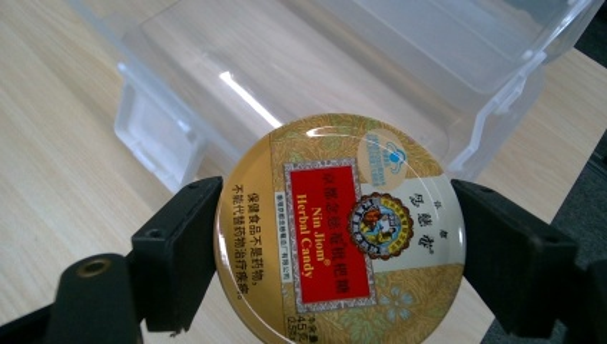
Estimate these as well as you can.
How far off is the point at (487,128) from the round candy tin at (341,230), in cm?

15.2

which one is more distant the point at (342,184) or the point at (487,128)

point at (487,128)

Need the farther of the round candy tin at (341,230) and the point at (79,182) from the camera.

point at (79,182)

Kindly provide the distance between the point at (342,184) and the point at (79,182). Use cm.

25.5

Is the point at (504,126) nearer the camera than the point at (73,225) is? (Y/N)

Y

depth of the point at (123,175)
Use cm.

25.6

